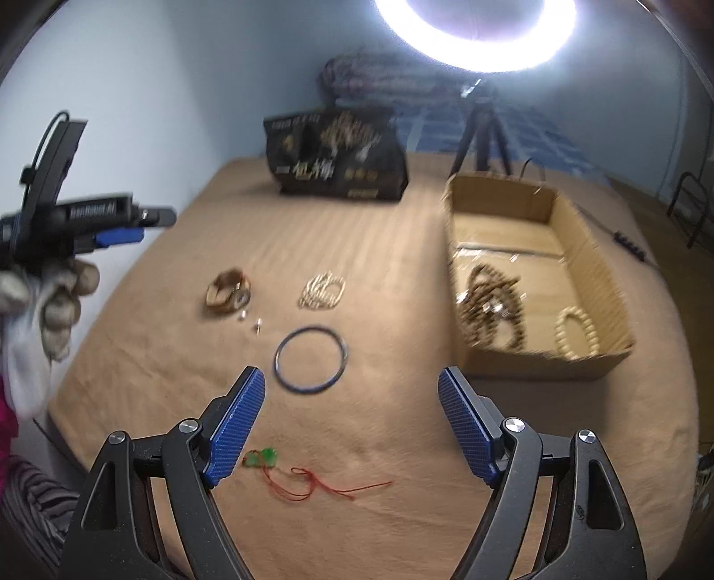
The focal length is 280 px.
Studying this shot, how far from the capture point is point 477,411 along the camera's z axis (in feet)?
0.260

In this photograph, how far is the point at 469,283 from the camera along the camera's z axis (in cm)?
27.4

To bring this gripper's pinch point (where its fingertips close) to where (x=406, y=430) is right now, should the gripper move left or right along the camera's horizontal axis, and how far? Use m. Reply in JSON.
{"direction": "right", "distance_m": 0.043}

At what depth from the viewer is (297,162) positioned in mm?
415

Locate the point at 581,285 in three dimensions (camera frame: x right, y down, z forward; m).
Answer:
(0.262, -0.012, 0.232)

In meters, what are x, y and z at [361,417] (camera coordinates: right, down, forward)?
(0.008, 0.099, 0.210)

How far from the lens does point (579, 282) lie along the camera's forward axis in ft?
0.771

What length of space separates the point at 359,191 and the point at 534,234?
26.9 cm

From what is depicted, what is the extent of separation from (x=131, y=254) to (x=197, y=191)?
0.230 m

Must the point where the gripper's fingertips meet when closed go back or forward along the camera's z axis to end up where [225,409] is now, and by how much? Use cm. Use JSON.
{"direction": "back", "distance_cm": 4.7}

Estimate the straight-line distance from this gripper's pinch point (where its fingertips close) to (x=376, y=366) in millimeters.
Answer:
114

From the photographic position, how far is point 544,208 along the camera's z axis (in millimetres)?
306

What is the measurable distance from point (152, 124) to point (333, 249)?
504mm

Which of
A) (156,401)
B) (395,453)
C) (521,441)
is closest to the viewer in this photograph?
(521,441)

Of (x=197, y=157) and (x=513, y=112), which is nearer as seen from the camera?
(x=197, y=157)

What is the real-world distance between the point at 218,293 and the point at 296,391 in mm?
182

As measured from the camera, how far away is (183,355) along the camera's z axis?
0.909 feet

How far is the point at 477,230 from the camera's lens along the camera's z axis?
1.065 feet

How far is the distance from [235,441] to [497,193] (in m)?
0.390

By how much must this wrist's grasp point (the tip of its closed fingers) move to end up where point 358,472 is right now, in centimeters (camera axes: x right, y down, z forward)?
(0.4, 10.0, 5.3)

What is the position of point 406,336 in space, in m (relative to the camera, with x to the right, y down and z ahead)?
(0.051, 0.037, 0.253)

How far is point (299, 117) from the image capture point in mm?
362

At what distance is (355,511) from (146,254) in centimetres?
56.0

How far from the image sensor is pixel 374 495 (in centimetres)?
16.8

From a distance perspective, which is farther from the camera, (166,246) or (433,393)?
(166,246)

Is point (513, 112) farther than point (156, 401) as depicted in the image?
Yes

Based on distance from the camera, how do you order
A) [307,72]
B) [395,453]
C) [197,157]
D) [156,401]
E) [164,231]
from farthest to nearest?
[307,72] > [197,157] > [164,231] > [156,401] > [395,453]
